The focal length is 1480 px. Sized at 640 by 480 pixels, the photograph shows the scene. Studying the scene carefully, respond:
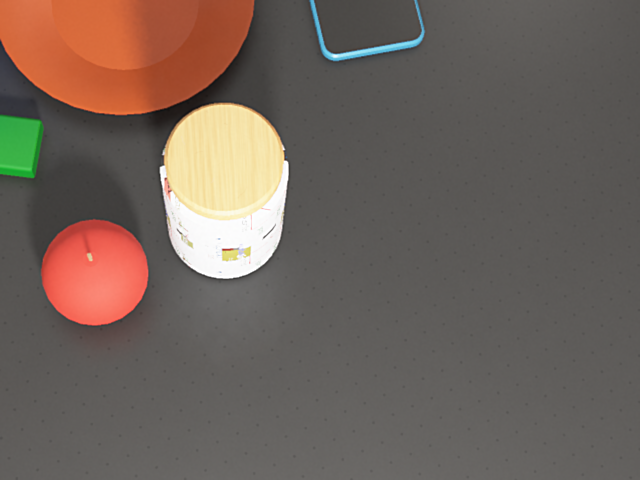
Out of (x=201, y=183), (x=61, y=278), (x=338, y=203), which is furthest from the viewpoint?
(x=338, y=203)

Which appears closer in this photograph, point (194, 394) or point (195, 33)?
point (194, 394)

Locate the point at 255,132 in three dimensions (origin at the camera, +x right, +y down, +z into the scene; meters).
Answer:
(-0.039, -0.064, 0.886)

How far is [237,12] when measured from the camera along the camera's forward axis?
3.417 ft

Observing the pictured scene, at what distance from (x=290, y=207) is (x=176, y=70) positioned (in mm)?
125

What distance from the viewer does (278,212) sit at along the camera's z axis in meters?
0.923

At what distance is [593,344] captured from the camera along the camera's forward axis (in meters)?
1.005

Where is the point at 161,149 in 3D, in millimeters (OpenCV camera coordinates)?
(-110, -63, 1027)

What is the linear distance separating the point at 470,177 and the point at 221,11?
0.693ft

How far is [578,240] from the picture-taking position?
3.365 feet

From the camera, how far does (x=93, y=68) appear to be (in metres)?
1.035

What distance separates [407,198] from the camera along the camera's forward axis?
1.027 meters

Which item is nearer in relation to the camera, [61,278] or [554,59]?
[61,278]

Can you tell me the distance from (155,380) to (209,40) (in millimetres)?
243

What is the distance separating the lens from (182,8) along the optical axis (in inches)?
41.47

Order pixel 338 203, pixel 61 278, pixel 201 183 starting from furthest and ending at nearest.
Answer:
1. pixel 338 203
2. pixel 61 278
3. pixel 201 183

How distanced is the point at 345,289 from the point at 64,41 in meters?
0.265

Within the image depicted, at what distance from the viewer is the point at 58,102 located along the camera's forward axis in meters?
1.032

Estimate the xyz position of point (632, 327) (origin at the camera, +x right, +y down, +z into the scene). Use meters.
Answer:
(0.213, 0.060, 1.010)

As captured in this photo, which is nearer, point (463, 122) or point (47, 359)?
point (47, 359)

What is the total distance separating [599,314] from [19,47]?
44.0cm

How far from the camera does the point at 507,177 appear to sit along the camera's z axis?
1036mm

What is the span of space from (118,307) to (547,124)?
332 mm
